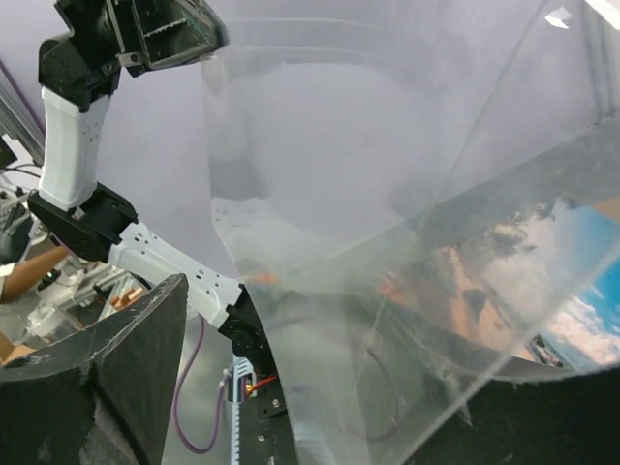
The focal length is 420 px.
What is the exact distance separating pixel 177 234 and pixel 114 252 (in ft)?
1.127

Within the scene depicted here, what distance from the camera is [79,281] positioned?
1.612 m

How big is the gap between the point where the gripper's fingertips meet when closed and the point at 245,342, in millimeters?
499

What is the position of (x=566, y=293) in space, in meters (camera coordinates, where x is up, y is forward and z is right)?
(-0.077, 0.562, 0.324)

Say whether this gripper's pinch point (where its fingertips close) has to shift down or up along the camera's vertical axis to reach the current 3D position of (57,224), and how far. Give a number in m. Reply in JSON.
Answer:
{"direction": "up", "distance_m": 0.028}

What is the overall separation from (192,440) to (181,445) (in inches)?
0.77

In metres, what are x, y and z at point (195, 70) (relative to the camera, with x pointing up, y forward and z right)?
(0.293, 0.738, -0.208)

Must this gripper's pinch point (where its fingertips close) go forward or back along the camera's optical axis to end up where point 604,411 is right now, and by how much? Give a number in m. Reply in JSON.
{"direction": "back", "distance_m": 0.108}

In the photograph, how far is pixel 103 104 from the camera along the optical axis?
45.7 cm

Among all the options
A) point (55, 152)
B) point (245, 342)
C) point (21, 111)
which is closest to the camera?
point (55, 152)

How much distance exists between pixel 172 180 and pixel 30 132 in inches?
10.47

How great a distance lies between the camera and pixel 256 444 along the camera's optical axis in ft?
1.888

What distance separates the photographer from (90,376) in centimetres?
6.5

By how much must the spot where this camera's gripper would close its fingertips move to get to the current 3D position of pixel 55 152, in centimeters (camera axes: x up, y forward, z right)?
(11.1, 31.2, -28.0)

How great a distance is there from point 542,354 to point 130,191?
0.739 meters

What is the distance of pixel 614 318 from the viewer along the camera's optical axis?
510 mm

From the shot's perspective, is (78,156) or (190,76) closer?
(78,156)

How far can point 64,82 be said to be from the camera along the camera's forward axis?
16.07 inches

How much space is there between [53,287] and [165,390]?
1.874 metres

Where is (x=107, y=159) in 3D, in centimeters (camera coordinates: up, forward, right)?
(14.2, 77.7, -39.4)

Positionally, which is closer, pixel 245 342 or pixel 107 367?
pixel 107 367

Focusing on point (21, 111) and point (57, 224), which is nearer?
point (57, 224)

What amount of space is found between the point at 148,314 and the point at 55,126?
0.443m

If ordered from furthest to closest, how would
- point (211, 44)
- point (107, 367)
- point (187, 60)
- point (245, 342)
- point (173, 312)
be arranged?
point (245, 342), point (187, 60), point (211, 44), point (173, 312), point (107, 367)

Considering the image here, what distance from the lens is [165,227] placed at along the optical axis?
2.850 feet

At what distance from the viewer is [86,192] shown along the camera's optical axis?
0.515 m

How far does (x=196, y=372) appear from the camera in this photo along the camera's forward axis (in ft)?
2.503
